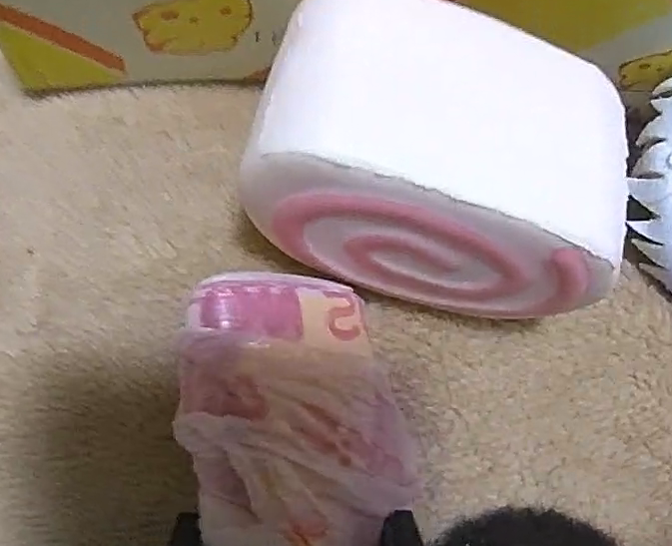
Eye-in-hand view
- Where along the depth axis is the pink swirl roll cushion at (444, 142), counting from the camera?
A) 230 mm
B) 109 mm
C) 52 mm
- B
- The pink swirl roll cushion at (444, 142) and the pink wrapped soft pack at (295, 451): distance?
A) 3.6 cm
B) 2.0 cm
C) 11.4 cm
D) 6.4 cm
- D
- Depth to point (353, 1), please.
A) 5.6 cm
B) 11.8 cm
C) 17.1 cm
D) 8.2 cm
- B
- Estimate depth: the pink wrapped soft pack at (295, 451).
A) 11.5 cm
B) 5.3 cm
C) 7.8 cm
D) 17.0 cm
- A
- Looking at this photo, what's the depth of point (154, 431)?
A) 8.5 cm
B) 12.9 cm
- B
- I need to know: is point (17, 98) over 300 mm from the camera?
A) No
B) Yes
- A
